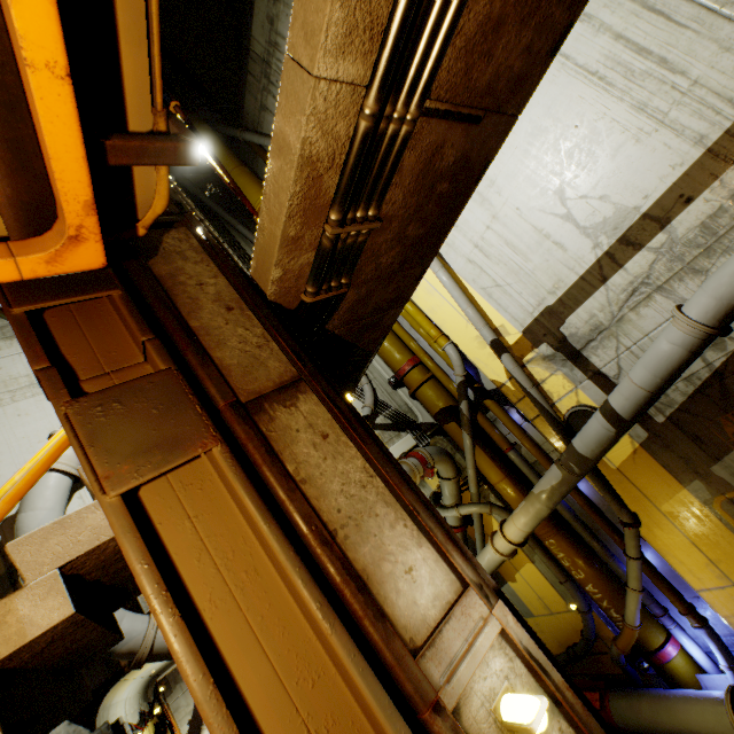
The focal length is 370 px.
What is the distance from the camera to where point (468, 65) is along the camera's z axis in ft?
6.84

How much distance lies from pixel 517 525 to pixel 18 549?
7.87 metres

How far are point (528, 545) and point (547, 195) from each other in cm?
796

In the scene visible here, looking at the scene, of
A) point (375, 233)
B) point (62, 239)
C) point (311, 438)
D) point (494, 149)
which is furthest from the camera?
point (494, 149)

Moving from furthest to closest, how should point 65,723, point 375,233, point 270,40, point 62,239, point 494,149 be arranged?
1. point 270,40
2. point 65,723
3. point 494,149
4. point 375,233
5. point 62,239

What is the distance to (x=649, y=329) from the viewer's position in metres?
5.85

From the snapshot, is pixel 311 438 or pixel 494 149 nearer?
pixel 311 438

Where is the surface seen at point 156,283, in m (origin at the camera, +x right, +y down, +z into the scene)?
(-1.21, -0.48, 2.11)

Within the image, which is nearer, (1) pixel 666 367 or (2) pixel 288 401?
(2) pixel 288 401

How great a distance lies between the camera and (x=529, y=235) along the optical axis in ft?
21.8

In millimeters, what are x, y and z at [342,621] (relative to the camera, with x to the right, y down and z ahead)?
(-101, 1037, 1498)

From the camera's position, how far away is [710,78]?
179 inches

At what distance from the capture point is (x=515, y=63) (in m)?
2.33

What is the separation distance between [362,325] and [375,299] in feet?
1.21

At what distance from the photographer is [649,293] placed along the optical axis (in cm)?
569

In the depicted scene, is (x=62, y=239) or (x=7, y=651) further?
(x=7, y=651)

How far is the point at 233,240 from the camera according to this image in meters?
11.4

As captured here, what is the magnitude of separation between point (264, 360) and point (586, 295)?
6175mm

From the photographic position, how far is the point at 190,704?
699 inches

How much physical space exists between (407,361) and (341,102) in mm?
8102

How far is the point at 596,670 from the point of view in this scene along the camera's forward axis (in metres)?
8.95

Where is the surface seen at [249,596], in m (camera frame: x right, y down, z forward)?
(-0.48, 0.94, 1.50)

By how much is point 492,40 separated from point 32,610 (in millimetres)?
3765
